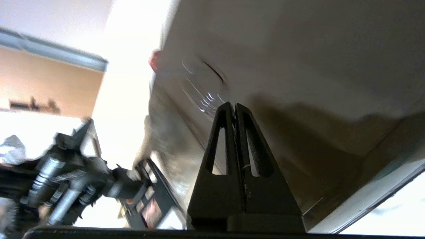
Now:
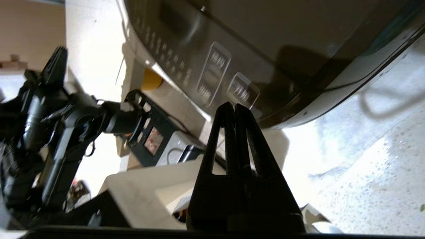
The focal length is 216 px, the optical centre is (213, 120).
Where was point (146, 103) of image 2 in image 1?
[153, 173]
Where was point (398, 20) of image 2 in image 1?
moved
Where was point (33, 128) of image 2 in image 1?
[42, 188]
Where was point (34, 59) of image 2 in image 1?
[67, 107]
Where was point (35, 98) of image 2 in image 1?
[55, 160]
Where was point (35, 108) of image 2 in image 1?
[51, 169]
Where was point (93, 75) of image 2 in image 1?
[113, 135]
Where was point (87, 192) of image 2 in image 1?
out of view
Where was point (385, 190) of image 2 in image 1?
out of view
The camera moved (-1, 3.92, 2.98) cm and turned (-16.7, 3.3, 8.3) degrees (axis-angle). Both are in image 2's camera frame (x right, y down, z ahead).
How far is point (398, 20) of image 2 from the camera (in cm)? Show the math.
Match in image 1: it moved, so can't triangulate
Depth by eye ≈ 8.7 cm
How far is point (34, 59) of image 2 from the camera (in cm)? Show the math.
Match in image 1: (67, 107)
Lens distortion: small
Corrected for the turn = (67, 107) rotated by (16.7, -3.3, -8.3) degrees = (35, 64)
Disparity in y = 64 - 59 = 5 px, too small to triangulate
Depth by eye ≈ 207.2 cm
